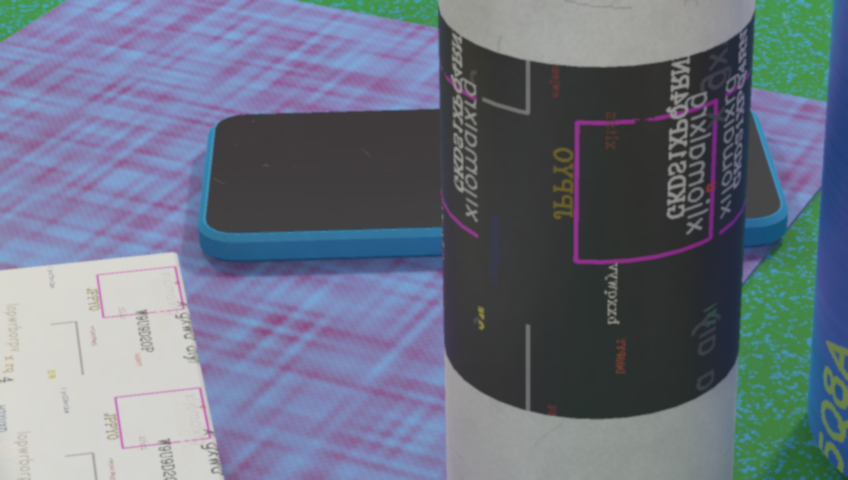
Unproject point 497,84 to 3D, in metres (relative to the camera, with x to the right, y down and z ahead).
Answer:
(0.013, -0.029, 0.461)

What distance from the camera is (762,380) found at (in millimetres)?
577

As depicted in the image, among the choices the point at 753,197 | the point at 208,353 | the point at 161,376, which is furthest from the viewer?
the point at 753,197

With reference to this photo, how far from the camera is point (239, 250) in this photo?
2.051 ft

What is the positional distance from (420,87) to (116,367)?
227 mm

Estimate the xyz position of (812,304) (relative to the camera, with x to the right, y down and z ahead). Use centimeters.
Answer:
(9.4, 1.6, 60.7)

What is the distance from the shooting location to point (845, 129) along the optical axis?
50.3 centimetres

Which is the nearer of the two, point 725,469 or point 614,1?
point 614,1

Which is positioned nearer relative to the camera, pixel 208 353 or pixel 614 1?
pixel 614 1

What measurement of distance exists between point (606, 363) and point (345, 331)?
0.419ft

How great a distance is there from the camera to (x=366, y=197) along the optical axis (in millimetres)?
640

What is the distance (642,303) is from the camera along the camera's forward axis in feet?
1.564

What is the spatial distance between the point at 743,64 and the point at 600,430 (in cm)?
7.7

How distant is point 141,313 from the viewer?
52.8cm

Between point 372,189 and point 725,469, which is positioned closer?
point 725,469

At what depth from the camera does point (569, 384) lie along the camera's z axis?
485 mm

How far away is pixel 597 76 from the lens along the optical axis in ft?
1.487

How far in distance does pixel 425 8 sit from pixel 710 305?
300 mm

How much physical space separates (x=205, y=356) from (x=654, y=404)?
0.456ft

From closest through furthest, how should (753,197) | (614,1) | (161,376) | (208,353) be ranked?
(614,1) → (161,376) → (208,353) → (753,197)

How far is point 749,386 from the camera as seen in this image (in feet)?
1.886

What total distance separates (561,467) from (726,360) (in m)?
0.039

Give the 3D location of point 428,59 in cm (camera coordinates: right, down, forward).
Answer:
(0.1, -5.3, 73.3)
